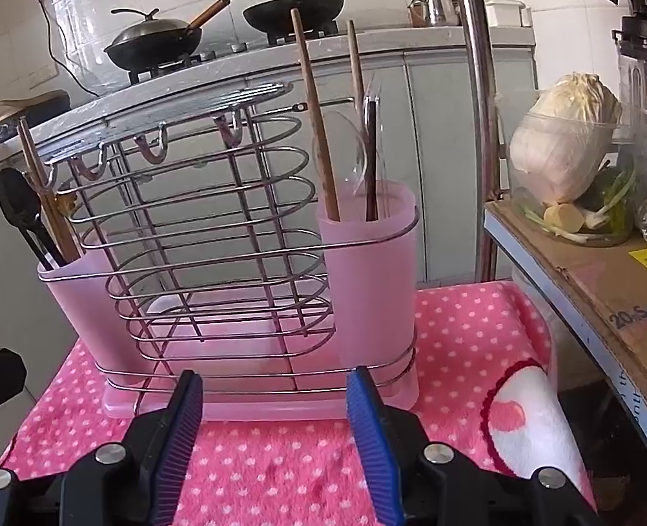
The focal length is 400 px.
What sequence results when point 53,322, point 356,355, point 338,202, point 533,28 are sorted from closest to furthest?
point 338,202 → point 356,355 → point 533,28 → point 53,322

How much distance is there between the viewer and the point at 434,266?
1.16 metres

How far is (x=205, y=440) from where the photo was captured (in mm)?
292

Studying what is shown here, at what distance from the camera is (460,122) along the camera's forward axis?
952 millimetres

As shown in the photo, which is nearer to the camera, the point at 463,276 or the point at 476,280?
the point at 476,280

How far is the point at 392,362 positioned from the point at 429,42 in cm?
87.0

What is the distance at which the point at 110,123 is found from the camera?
0.89 m

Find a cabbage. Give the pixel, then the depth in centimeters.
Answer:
(564, 141), 36.4 centimeters

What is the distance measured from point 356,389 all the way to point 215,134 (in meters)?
0.94

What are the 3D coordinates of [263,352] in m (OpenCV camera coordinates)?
(-0.048, 0.073, 0.316)

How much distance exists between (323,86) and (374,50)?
0.519ft

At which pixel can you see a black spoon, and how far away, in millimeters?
(18, 199), 236 millimeters

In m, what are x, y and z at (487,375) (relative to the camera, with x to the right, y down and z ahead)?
(0.139, 0.091, 0.302)

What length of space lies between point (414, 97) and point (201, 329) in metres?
0.81

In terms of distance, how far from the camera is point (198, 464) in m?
0.27

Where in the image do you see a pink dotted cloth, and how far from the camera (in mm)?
[292, 522], 222 mm

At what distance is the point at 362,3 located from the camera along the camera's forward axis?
4.121 feet

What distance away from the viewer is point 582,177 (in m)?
0.38

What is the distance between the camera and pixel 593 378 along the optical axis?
1.737 feet

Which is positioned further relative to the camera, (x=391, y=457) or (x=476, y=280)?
(x=476, y=280)

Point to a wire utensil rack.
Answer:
(202, 244)
